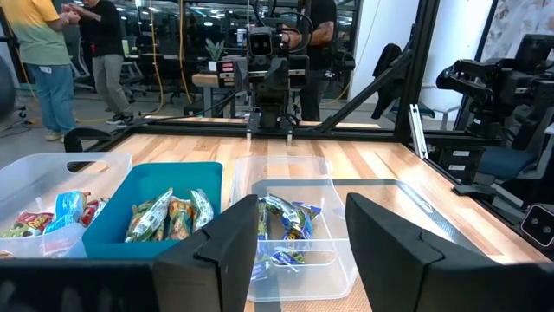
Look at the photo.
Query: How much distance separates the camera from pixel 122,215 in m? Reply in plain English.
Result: Pixel 122,215 sits 0.34 meters from the camera.
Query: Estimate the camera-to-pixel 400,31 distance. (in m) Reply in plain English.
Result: The estimated depth of pixel 400,31 from the camera is 3.37 meters.
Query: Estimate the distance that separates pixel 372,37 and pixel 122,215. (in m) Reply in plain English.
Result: Measured in 3D, the distance from pixel 372,37 to pixel 122,215 is 3.66 meters.
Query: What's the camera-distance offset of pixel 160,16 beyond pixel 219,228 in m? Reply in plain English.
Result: Subtracting the depth of pixel 219,228 from that of pixel 160,16 gives 3.26 meters.
